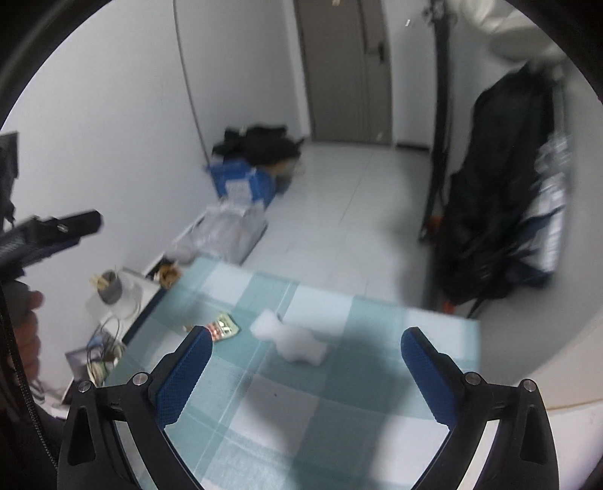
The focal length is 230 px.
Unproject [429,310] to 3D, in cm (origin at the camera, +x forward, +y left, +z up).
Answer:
(69.7, -41.0, -16.1)

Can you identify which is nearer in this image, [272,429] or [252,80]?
[272,429]

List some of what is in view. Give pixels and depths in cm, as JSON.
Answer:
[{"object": "tissue", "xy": [292, 339], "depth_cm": 22.7}, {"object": "wrapper", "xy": [223, 328], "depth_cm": 25.4}]

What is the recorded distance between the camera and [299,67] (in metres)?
1.624

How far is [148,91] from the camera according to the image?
2.038 ft

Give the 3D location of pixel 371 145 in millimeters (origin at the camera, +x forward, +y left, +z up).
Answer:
(2001, -619, 1133)

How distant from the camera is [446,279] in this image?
375 millimetres

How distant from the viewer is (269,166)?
1.138 metres

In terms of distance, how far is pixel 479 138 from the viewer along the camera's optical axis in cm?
21.9

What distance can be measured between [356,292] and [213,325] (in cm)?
61.2

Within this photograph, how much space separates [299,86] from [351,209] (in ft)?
5.087

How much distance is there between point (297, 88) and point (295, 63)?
277 mm

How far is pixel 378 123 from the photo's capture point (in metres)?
1.818

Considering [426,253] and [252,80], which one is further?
[252,80]

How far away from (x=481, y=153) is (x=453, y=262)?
19.0cm

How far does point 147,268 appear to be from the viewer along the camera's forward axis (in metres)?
0.889

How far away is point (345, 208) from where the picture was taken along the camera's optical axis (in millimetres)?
1194

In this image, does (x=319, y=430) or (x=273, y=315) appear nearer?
(x=319, y=430)
